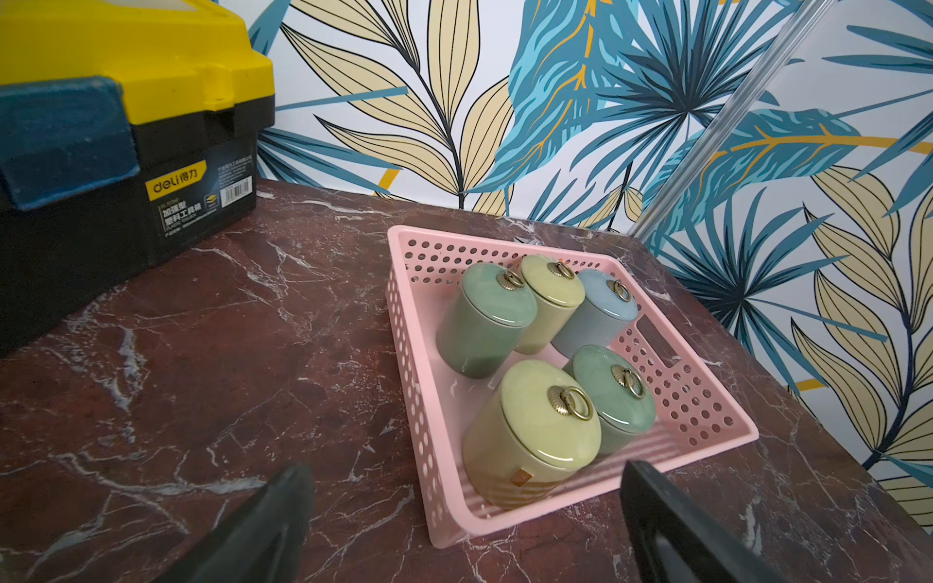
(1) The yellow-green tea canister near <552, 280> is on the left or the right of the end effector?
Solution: Right
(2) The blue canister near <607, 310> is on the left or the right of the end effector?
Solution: Right
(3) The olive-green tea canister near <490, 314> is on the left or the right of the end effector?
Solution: Right
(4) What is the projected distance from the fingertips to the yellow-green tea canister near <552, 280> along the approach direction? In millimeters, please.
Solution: 255 millimeters
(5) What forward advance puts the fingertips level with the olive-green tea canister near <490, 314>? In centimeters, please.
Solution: 18.7 centimeters
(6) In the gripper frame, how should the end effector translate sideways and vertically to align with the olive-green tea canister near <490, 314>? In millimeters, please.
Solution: Right by 22 millimeters, down by 61 millimeters
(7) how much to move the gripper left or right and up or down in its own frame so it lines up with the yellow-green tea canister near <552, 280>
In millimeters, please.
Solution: Right by 93 millimeters, down by 62 millimeters
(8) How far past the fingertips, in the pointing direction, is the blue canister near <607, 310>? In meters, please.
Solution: 0.257 meters
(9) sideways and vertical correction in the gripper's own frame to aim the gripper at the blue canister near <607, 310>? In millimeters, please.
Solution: Right by 160 millimeters, down by 98 millimeters
